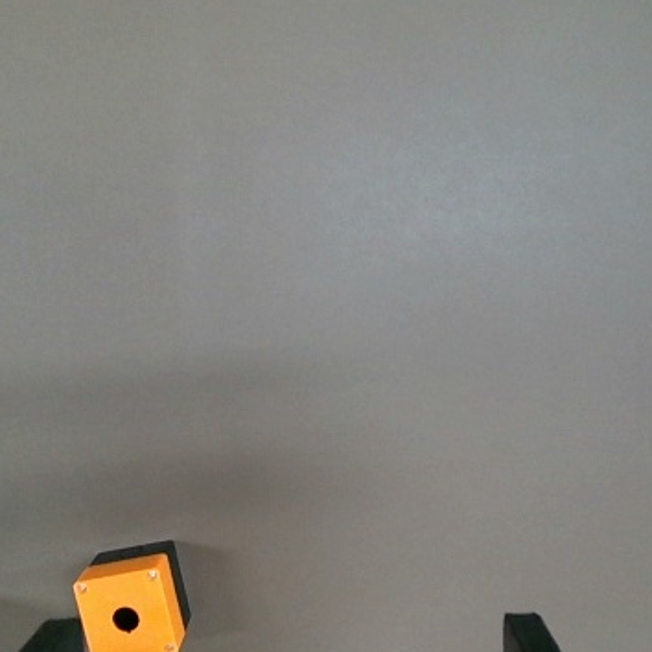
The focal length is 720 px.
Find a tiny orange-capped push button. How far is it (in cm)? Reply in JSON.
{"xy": [129, 595], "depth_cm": 58.6}
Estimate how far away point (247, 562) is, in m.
0.645
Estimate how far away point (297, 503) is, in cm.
63.7
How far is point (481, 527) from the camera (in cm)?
64.3
